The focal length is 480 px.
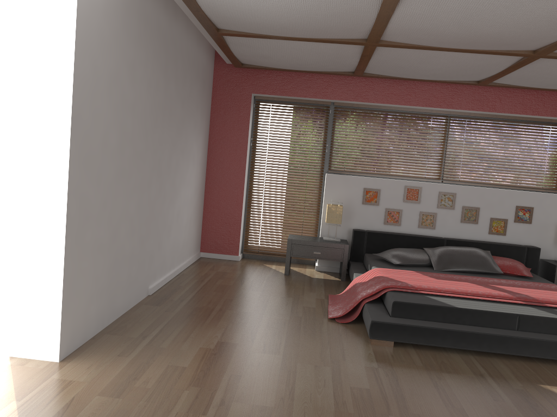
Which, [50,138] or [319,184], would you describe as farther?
[319,184]

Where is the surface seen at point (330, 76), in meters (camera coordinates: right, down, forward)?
(0.64, -1.61, 5.86)

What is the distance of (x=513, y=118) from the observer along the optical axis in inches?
232

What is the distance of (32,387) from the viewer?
247cm

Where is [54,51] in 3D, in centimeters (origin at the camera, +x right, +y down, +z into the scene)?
(-123, -86, 264)

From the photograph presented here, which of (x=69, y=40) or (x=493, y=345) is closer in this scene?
(x=69, y=40)

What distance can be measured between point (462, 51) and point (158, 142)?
2737 mm

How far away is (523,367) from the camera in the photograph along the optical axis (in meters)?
3.35

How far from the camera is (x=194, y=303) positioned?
416 centimetres

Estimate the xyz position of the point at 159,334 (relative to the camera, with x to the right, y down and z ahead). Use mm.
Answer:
(-827, 880, 3355)

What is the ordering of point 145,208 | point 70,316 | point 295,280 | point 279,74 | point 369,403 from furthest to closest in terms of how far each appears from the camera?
point 279,74 > point 295,280 > point 145,208 > point 70,316 > point 369,403

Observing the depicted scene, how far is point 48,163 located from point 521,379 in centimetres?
320

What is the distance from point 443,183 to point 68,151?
4685 mm

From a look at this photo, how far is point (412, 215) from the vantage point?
19.1 feet

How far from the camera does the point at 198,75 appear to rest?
526cm

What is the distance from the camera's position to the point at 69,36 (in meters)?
2.63

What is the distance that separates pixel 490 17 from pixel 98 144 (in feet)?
8.74

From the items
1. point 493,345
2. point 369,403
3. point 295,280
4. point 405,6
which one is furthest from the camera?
point 295,280

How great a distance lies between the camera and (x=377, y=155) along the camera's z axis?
6.08m

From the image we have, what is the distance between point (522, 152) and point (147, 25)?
4638 millimetres

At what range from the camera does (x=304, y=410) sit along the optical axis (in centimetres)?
248

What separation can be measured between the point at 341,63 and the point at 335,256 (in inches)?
82.7

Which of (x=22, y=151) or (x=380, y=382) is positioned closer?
(x=22, y=151)
